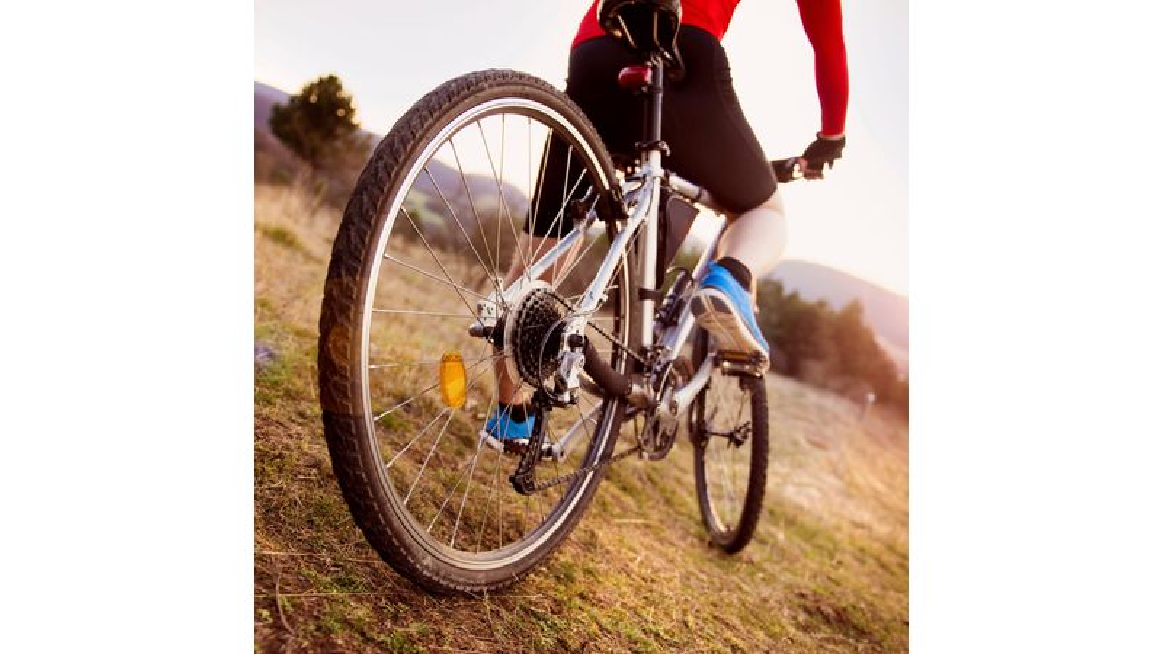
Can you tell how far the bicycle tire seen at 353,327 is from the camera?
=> 134.0 centimetres
